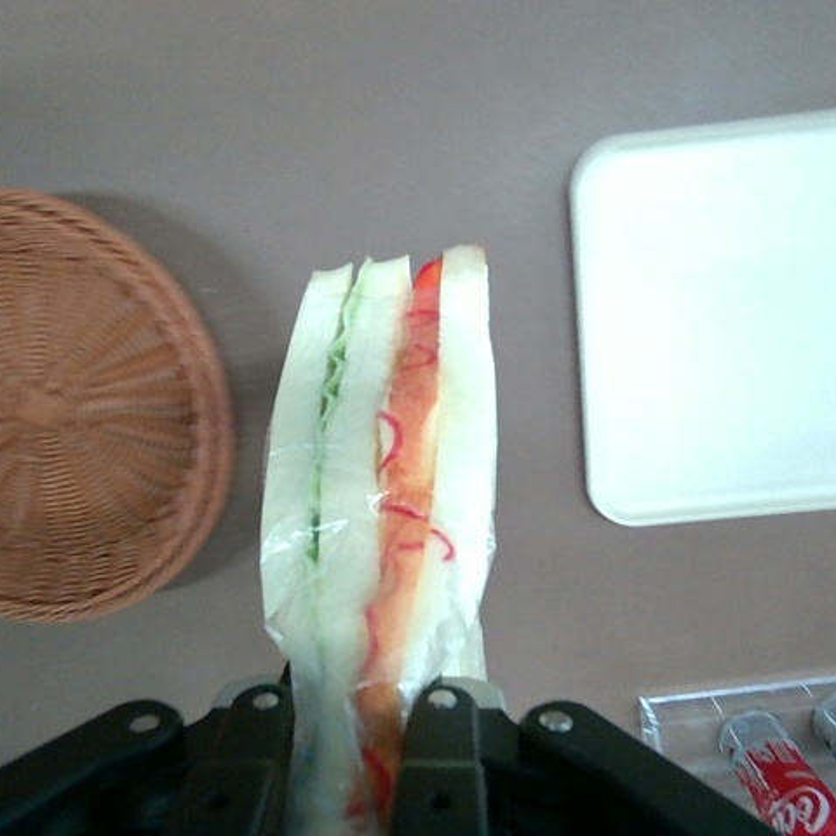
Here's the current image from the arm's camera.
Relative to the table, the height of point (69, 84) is 0 cm.
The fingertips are 33 cm off the table.
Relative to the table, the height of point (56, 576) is 3 cm.
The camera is 47 cm above the table.
